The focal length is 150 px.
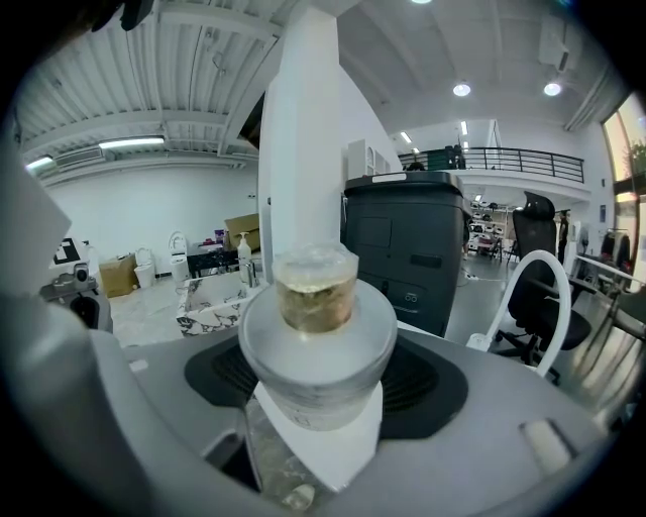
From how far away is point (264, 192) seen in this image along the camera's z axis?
133.7 cm

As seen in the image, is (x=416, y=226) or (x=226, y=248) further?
(x=226, y=248)

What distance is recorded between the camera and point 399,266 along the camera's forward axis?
1.924 feet

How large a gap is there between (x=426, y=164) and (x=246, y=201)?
233.23 inches

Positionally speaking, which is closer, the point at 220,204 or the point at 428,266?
the point at 428,266

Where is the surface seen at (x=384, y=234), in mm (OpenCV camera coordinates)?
(251, -86, 611)

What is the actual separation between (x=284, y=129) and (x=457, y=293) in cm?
266.9

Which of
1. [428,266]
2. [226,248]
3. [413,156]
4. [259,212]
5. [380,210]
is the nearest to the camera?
[428,266]

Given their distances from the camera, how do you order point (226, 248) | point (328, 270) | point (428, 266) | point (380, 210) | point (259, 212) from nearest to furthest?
point (328, 270) < point (428, 266) < point (380, 210) < point (259, 212) < point (226, 248)

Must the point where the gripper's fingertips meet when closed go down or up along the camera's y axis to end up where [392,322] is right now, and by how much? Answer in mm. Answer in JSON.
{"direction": "up", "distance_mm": 21}

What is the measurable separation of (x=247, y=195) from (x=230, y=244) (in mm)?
2547

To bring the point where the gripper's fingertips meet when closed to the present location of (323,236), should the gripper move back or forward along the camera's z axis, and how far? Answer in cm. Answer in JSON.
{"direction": "forward", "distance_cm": 53.1}

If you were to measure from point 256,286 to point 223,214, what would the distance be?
3.562 m

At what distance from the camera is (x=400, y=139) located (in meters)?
4.144

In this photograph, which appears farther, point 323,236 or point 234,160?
point 234,160

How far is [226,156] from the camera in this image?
2720 mm

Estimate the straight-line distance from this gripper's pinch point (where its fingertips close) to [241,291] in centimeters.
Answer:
105.7

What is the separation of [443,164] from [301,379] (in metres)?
6.325

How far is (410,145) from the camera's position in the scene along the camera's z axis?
426.6 cm

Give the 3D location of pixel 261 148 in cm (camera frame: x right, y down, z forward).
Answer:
(-60.4, -103.3, 124.6)

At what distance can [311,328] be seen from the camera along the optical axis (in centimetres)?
5.6

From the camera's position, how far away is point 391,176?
1.612ft

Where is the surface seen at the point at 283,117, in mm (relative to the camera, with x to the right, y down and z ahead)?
(-177, -593, 513)

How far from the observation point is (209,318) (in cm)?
51.5

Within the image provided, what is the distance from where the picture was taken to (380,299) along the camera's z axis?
0.241 feet

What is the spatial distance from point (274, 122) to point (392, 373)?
89.8cm

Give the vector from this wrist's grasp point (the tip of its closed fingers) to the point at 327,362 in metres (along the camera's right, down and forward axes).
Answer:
(0.008, -0.013, -0.056)
